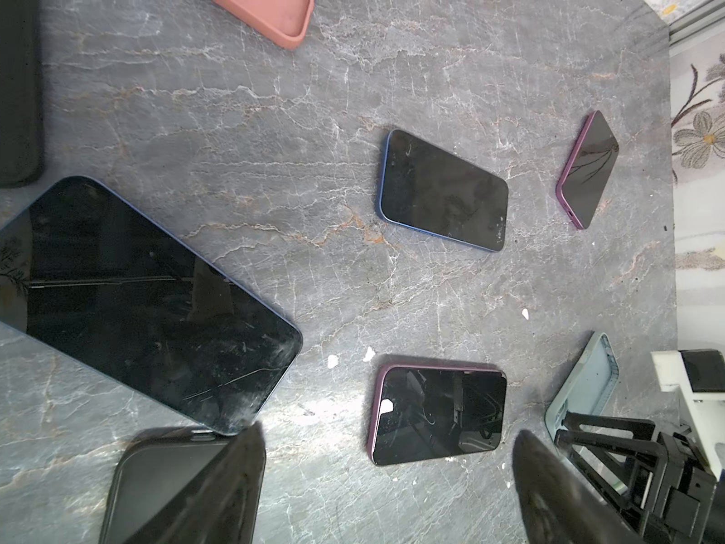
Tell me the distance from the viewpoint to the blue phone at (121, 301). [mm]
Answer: 169 mm.
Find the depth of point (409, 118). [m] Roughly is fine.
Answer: 0.26 m.
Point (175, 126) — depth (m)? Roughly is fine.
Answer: 0.19 m.
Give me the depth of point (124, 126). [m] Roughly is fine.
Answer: 0.18 m.
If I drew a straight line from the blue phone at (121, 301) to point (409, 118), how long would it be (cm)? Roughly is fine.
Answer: 23 cm.
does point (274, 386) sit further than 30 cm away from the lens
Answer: No.
